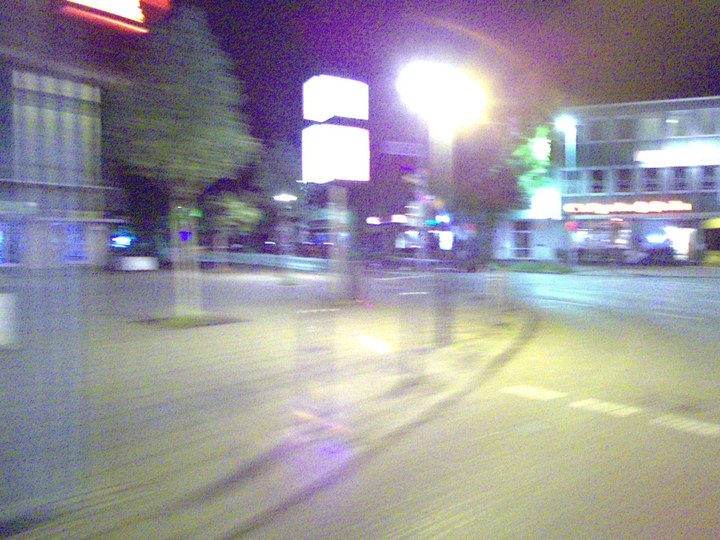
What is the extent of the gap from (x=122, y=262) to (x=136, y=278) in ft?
20.8

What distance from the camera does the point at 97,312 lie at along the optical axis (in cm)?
1026

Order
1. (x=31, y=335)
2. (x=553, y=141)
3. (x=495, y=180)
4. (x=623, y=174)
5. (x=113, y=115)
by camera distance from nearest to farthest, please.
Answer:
(x=31, y=335), (x=113, y=115), (x=495, y=180), (x=553, y=141), (x=623, y=174)

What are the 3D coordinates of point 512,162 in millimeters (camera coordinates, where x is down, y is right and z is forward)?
(-5847, 8594, 28440)

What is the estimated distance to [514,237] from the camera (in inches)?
1551

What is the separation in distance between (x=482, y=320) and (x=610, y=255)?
2792 centimetres

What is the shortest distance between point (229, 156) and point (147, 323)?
3120 mm

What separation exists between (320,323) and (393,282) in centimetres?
1049

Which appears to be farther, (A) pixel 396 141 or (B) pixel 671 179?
(B) pixel 671 179

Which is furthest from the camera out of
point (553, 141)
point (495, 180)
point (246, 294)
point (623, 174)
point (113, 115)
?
point (623, 174)

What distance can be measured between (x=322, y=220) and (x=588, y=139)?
3713cm

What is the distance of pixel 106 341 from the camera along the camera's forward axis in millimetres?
7253

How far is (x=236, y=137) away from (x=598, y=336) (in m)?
7.09

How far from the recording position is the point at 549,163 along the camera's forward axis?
113ft

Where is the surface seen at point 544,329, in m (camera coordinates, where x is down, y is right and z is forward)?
(1.01, 3.27, 9.01)

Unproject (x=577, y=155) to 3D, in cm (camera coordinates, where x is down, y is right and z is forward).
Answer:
(-726, 1436, 3302)

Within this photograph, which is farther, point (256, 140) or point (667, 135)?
point (667, 135)

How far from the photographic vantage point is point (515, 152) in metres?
28.8

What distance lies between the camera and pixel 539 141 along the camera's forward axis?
28116 millimetres

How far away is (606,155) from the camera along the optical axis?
1278 inches

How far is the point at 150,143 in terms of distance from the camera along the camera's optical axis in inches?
325

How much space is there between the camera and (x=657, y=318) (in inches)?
424
